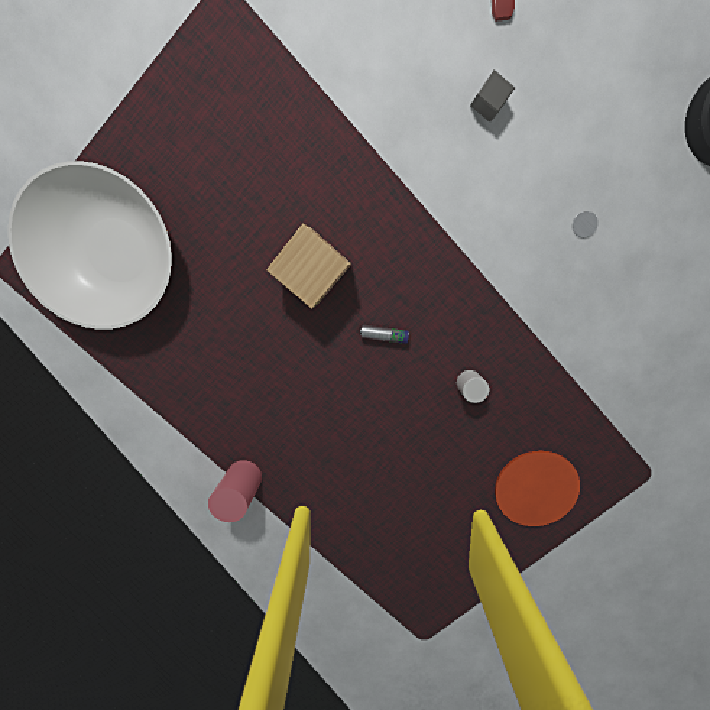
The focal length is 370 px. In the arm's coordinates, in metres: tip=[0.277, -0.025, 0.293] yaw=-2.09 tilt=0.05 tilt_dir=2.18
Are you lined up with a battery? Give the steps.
Battery: at (385, 334)
Where the gripper would land: (375, 339)
Offset right in the picture ≈ 0.010 m
Offset up in the picture ≈ 0.007 m
Picture right, in the arm's axes = (cos(yaw), sin(yaw)) = (cos(-2.09), sin(-2.09)) = (-0.496, -0.868)
Picture up, in the arm's axes = (-sin(yaw), cos(yaw)) = (0.868, -0.496)
Move = offset right × picture right + offset up × picture up = 0.010 × (-0.496, -0.868) + 0.007 × (0.868, -0.496) = (0.001, -0.012) m
Goal = tip + move = (0.277, -0.025) + (0.001, -0.012) = (0.278, -0.037) m
Distance to move = √(0.001² + (-0.012)²) = 0.012 m
Lined up (within 0.02 m)? 0.012 < 0.02, so yes
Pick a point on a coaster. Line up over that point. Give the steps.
Coaster: at (537, 488)
Where the gripper would land: (375, 339)
Offset right in the picture ≈ 0.200 m
Offset up in the picture ≈ -0.174 m
Picture right, in the arm's axes = (cos(yaw), sin(yaw)) = (cos(-2.09), sin(-2.09)) = (-0.496, -0.868)
Picture up, in the arm's axes = (-sin(yaw), cos(yaw)) = (0.868, -0.496)
Move = offset right × picture right + offset up × picture up = 0.200 × (-0.496, -0.868) + (-0.174) × (0.868, -0.496) = (-0.250, -0.087) m
Goal = tip + move = (0.277, -0.025) + (-0.250, -0.087) = (0.027, -0.112) m
Distance to move = √((-0.250)² + (-0.087)²) = 0.265 m
Lined up to begin with (within 0.02 m)? 0.265 ≥ 0.02, so no
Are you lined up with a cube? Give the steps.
Cube: at (308, 266)
Where the gripper would land: (375, 339)
Offset right in the picture ≈ -0.064 m
Offset up in the picture ≈ 0.074 m
Picture right, in the arm's axes = (cos(yaw), sin(yaw)) = (cos(-2.09), sin(-2.09)) = (-0.496, -0.868)
Picture up, in the arm's axes = (-sin(yaw), cos(yaw)) = (0.868, -0.496)
Move = offset right × picture right + offset up × picture up = -0.064 × (-0.496, -0.868) + 0.074 × (0.868, -0.496) = (0.096, 0.019) m
Goal = tip + move = (0.277, -0.025) + (0.096, 0.019) = (0.373, -0.006) m
Distance to move = √(0.096² + 0.019²) = 0.098 m
Lined up (within 0.02 m)? 0.098 ≥ 0.02, so no
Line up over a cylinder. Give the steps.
Cylinder: at (473, 386)
Where the gripper would land: (375, 339)
Offset right in the picture ≈ 0.104 m
Offset up in the picture ≈ -0.042 m
Picture right, in the arm's axes = (cos(yaw), sin(yaw)) = (cos(-2.09), sin(-2.09)) = (-0.496, -0.868)
Picture up, in the arm's axes = (-sin(yaw), cos(yaw)) = (0.868, -0.496)
Move = offset right × picture right + offset up × picture up = 0.104 × (-0.496, -0.868) + (-0.042) × (0.868, -0.496) = (-0.088, -0.069) m
Goal = tip + move = (0.277, -0.025) + (-0.088, -0.069) = (0.189, -0.094) m
Distance to move = √((-0.088)² + (-0.069)²) = 0.112 m
Lined up to begin with (within 0.02 m)? 0.112 ≥ 0.02, so no
